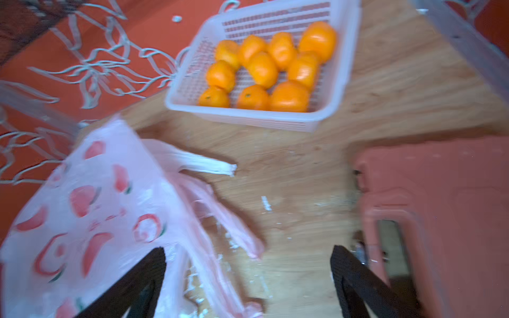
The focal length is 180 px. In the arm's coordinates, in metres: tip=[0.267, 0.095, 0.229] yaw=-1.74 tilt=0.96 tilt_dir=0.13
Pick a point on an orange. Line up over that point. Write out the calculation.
Orange: at (281, 50)
Spot straight below the gripper: (304, 249)
Gap right in the picture ≈ 0.003 m
Gap up in the picture ≈ 0.344 m
Picture right, in the arm's axes = (cos(yaw), sin(yaw)) = (cos(-1.74), sin(-1.74)) = (-0.168, -0.986)
Picture up, in the arm's axes = (-sin(yaw), cos(yaw)) = (0.986, -0.168)
Move = gap right × picture right + gap up × picture up = 0.003 × (-0.168, -0.986) + 0.344 × (0.986, -0.168) = (0.339, -0.061) m
Goal = tip + move = (0.267, 0.095) + (0.339, -0.061) = (0.606, 0.034) m
Length of the move = √(0.339² + (-0.061)²) = 0.344 m
Lined up before moving (within 0.02 m)? 0.344 ≥ 0.02, so no
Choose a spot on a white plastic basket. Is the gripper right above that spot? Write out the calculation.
White plastic basket: at (266, 19)
Spot straight below the gripper: (304, 249)
Gap right in the picture ≈ -0.021 m
Gap up in the picture ≈ 0.417 m
Picture right, in the arm's axes = (cos(yaw), sin(yaw)) = (cos(-1.74), sin(-1.74)) = (-0.168, -0.986)
Picture up, in the arm's axes = (-sin(yaw), cos(yaw)) = (0.986, -0.168)
Move = gap right × picture right + gap up × picture up = -0.021 × (-0.168, -0.986) + 0.417 × (0.986, -0.168) = (0.415, -0.049) m
Goal = tip + move = (0.267, 0.095) + (0.415, -0.049) = (0.682, 0.046) m
Length of the move = √(0.415² + (-0.049)²) = 0.418 m
Lined up (within 0.02 m)? 0.418 ≥ 0.02, so no
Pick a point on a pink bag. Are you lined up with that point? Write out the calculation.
Pink bag: at (112, 207)
Spot straight below the gripper: (304, 249)
Gap right in the picture ≈ -0.333 m
Gap up in the picture ≈ 0.062 m
Picture right, in the arm's axes = (cos(yaw), sin(yaw)) = (cos(-1.74), sin(-1.74)) = (-0.168, -0.986)
Picture up, in the arm's axes = (-sin(yaw), cos(yaw)) = (0.986, -0.168)
Move = gap right × picture right + gap up × picture up = -0.333 × (-0.168, -0.986) + 0.062 × (0.986, -0.168) = (0.117, 0.318) m
Goal = tip + move = (0.267, 0.095) + (0.117, 0.318) = (0.384, 0.413) m
Length of the move = √(0.117² + 0.318²) = 0.339 m
Lined up (within 0.02 m)? 0.339 ≥ 0.02, so no
